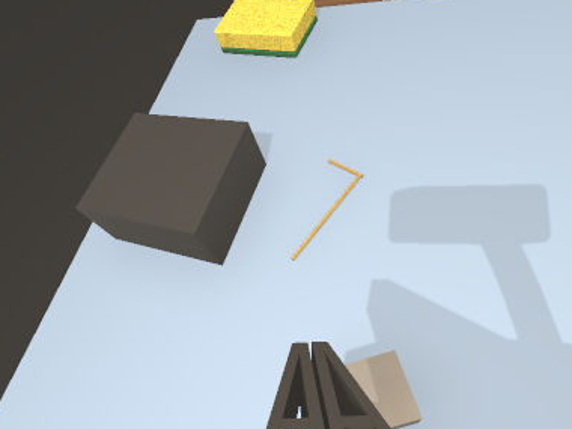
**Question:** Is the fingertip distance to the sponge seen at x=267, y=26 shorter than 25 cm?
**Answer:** no

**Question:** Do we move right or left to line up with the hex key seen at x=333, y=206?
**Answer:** right

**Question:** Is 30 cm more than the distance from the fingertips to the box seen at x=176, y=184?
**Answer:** yes

